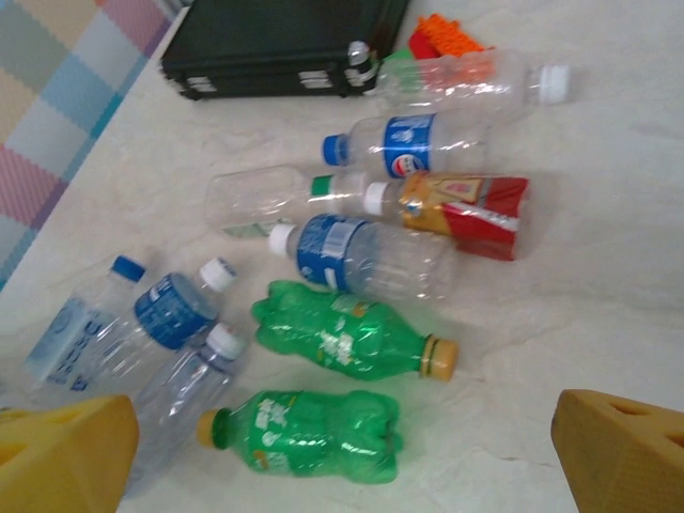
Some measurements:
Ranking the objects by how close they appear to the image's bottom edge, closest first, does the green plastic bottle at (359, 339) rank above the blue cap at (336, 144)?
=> Yes.
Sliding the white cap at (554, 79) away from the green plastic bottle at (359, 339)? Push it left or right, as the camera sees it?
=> Right.
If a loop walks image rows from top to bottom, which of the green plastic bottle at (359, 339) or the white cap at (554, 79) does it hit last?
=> The green plastic bottle.
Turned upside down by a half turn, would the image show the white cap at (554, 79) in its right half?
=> No.
